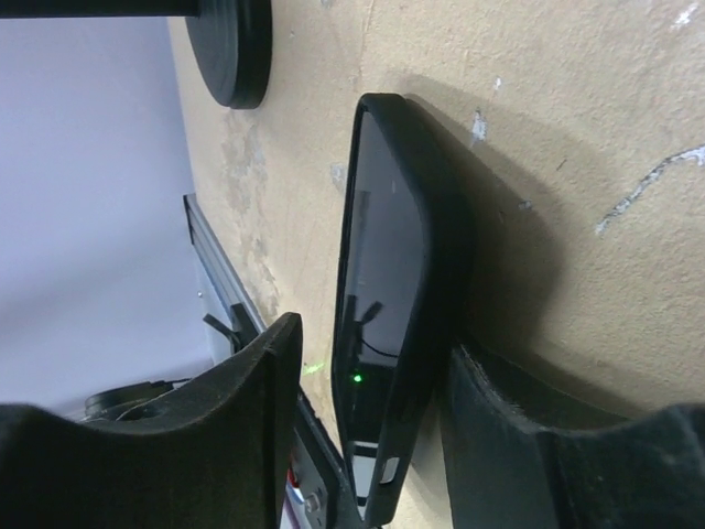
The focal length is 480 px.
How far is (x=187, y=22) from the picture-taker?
278 millimetres

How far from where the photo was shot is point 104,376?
0.648 metres

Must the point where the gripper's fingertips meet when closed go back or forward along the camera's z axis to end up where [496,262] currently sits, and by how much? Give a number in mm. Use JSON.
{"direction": "back", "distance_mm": 27}

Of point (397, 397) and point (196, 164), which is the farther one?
point (196, 164)

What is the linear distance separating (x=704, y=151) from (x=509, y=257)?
0.165 feet

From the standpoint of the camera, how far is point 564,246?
10.1 centimetres

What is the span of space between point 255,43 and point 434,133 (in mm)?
129

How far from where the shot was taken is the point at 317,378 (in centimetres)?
29.4

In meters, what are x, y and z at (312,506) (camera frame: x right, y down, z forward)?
(-0.029, 0.174, 0.340)

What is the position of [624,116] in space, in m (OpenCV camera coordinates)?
(0.048, -0.026, 0.083)

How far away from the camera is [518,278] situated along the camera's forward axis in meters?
0.116

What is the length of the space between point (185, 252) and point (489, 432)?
22.60 inches

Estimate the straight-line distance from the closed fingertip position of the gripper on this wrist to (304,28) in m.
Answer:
0.119

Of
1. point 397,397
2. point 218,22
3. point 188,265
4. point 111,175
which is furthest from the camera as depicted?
point 188,265

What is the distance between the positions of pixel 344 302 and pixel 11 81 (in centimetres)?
42.4

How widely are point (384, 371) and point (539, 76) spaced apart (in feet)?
0.279

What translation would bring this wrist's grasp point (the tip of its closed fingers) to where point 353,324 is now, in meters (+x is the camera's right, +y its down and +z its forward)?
(-0.004, 0.003, 0.011)

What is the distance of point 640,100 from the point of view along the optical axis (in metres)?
0.079

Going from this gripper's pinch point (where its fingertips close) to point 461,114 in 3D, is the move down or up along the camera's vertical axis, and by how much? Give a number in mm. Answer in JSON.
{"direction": "up", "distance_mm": 56}

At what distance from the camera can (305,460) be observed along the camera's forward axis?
0.329m

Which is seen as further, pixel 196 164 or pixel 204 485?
pixel 196 164

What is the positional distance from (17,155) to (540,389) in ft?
1.720

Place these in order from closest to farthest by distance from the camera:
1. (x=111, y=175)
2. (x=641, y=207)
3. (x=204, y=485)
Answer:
1. (x=204, y=485)
2. (x=641, y=207)
3. (x=111, y=175)

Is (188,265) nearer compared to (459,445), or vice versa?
(459,445)

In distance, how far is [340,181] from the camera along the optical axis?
0.633 ft

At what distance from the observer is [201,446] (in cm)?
6.1

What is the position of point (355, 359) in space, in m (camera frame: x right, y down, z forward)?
(0.001, 0.032, 0.160)
